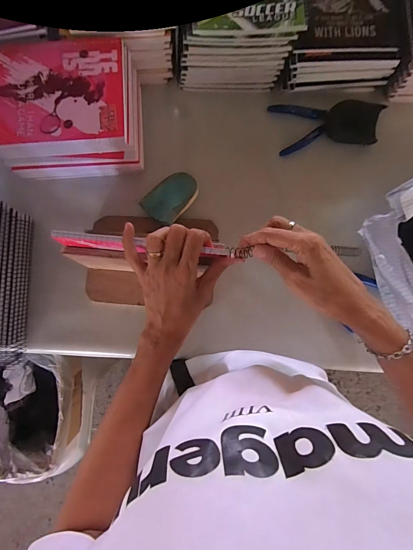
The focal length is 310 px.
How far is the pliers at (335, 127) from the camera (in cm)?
49.8
